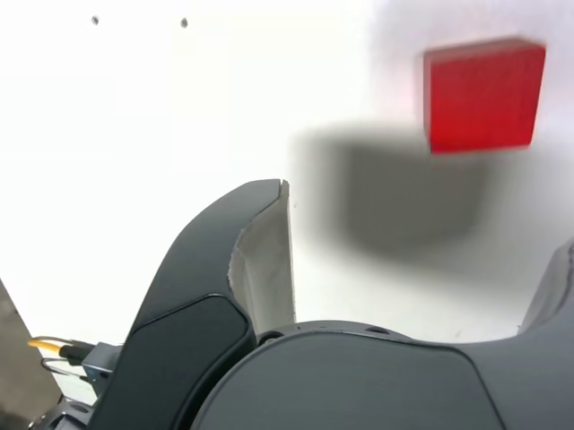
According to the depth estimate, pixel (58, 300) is 37.6 centimeters from the camera.
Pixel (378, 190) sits 21.7 centimeters from the camera.
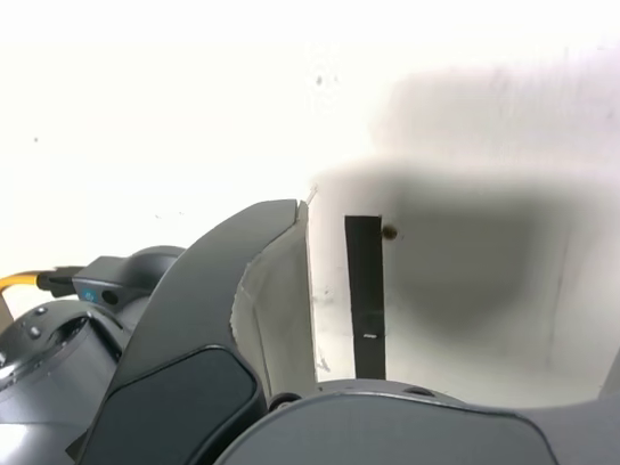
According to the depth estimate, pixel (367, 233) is 24.6 centimeters from the camera.
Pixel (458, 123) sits 21.1 centimeters from the camera.
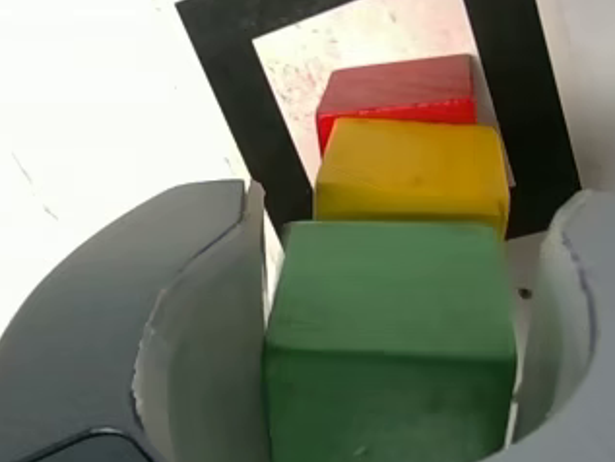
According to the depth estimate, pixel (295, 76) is 23.4 centimeters from the camera.
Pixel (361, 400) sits 12.1 centimeters from the camera.
